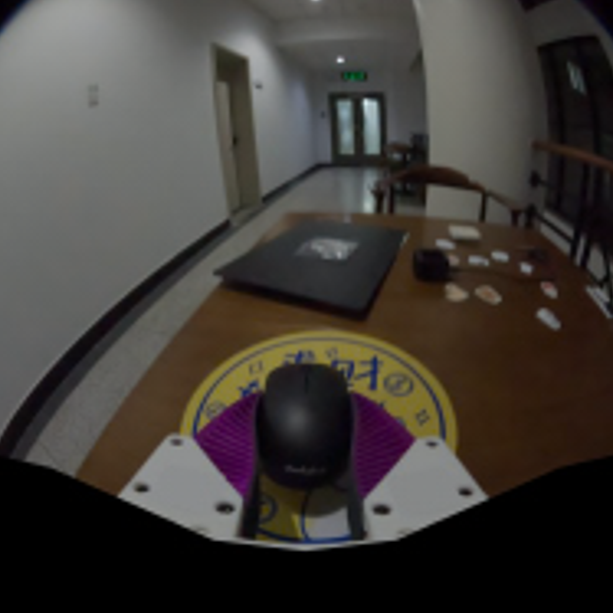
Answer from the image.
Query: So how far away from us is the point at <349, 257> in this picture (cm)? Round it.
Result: 44 cm
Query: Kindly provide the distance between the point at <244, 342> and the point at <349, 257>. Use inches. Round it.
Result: 9 in
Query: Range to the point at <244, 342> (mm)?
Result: 303 mm
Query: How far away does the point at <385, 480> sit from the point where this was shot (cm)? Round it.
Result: 8 cm
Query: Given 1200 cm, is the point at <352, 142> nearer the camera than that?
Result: Yes
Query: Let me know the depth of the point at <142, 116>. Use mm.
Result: 1401 mm
